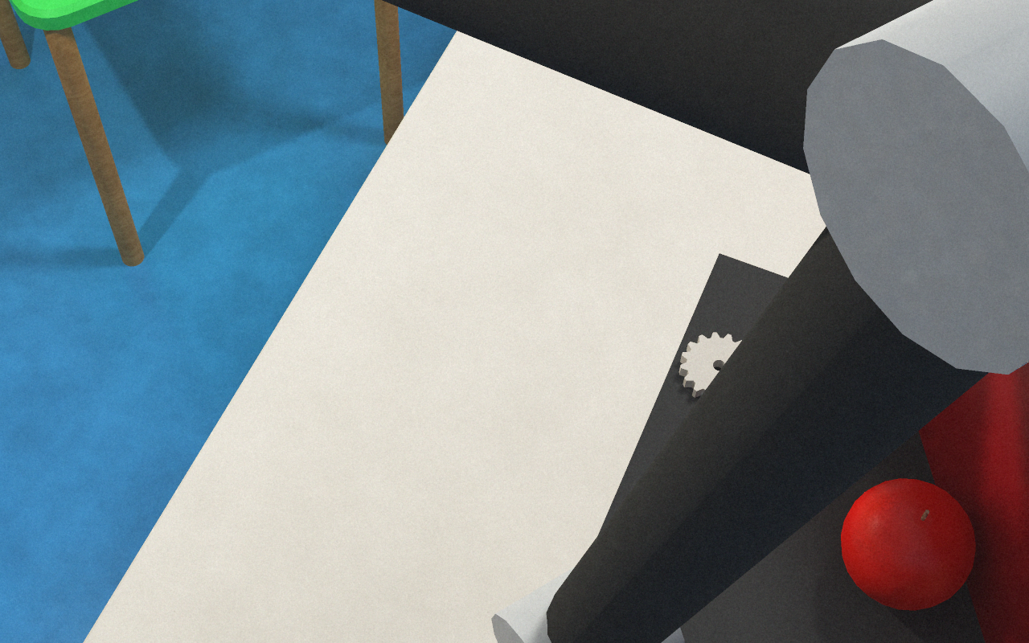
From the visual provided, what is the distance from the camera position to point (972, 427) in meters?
0.906

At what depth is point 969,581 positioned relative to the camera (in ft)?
3.068

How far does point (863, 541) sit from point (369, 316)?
0.362m

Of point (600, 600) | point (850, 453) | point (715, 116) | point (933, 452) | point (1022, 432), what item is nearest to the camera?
point (715, 116)

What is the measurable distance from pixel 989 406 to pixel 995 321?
621 mm

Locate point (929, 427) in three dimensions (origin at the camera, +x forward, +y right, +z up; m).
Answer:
(0.976, 0.268, -0.069)

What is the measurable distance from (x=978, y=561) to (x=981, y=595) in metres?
0.021

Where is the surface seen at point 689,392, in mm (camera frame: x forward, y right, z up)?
(1008, 116, -47)

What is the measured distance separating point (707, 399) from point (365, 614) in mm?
498

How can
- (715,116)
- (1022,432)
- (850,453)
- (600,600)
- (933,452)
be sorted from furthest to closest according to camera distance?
(933,452), (1022,432), (600,600), (850,453), (715,116)

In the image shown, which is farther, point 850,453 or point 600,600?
point 600,600

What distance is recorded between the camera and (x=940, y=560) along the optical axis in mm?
877

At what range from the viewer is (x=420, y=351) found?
3.346ft

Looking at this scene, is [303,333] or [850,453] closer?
[850,453]

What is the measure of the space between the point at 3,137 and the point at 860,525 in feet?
4.854

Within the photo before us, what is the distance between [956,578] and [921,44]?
671 mm

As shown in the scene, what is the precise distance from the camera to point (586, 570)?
0.668m

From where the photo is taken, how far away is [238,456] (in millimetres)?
975

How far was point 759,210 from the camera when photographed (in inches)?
42.90

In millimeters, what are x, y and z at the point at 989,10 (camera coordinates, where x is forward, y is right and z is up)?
(277, 87, 57)

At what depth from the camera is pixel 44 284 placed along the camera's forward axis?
6.237ft

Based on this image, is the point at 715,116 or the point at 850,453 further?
the point at 850,453

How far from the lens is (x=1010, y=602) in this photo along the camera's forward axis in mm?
877
